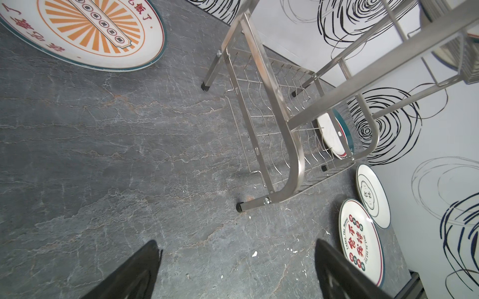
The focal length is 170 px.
Query: What's the left-right, up-down, front-back correction to get the jaws on the dish rack at (x=280, y=104)? Report lengths in mm.
Result: Right 50 millimeters, up 48 millimeters and forward 131 millimeters
